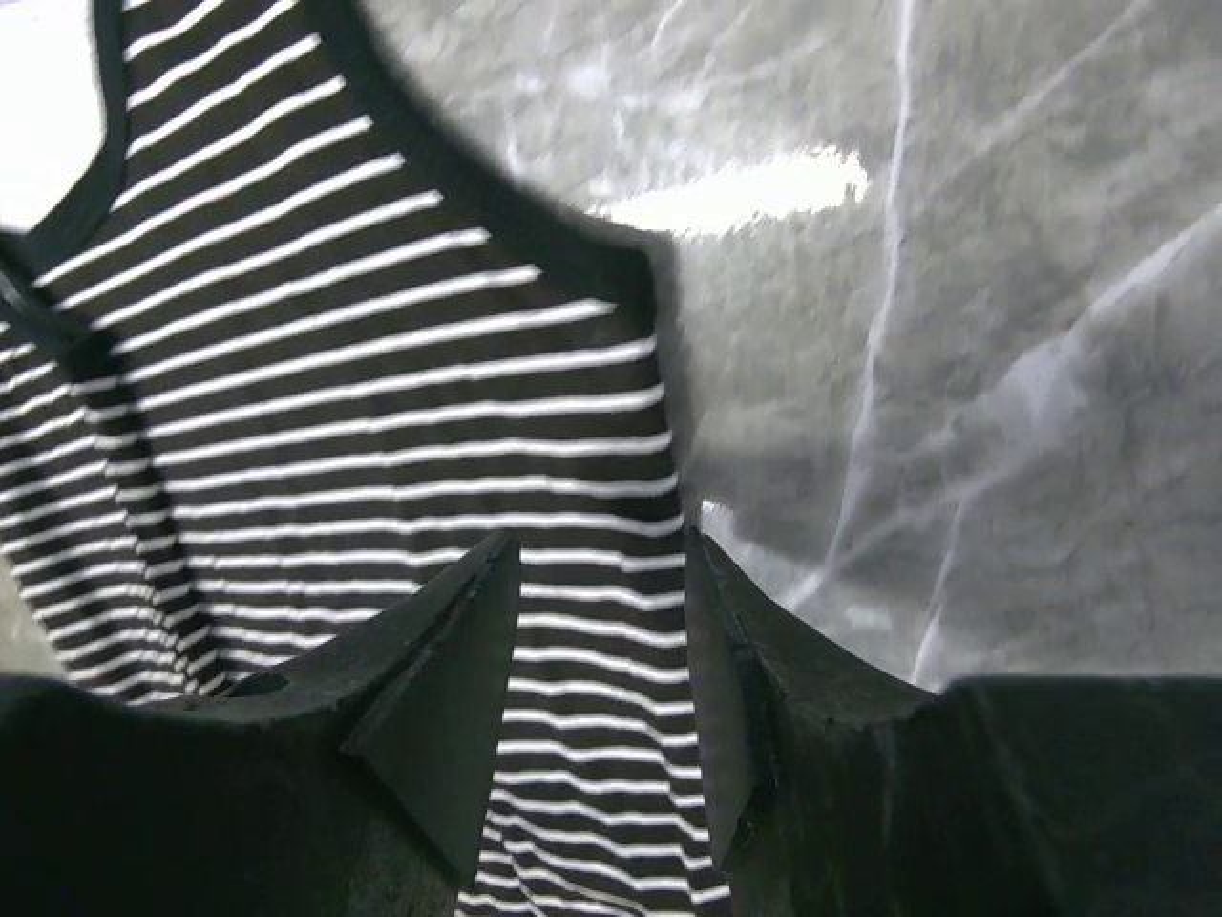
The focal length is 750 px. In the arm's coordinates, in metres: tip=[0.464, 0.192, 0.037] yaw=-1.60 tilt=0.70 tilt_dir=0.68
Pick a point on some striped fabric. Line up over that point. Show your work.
Striped fabric: at (354, 383)
Spot straight below the gripper: (646, 510)
Offset right in the picture ~ -0.086 m
Offset up in the picture ~ 0.019 m
Picture right, in the arm's axes = (cos(yaw), sin(yaw)) = (cos(-1.60), sin(-1.60)) = (-0.029, -1.000)
Picture up, in the arm's axes = (-sin(yaw), cos(yaw)) = (1.000, -0.029)
Move = offset right * picture right + offset up * picture up = -0.086 * (-0.029, -1.000) + 0.019 * (1.000, -0.029) = (0.021, 0.085) m
Target = tip + move = (0.464, 0.192) + (0.021, 0.085) = (0.485, 0.277) m
Length of the move = sqrt(0.021**2 + 0.085**2) = 0.088 m
Already lined up (within 0.02 m)? 0.088 >= 0.02, so no
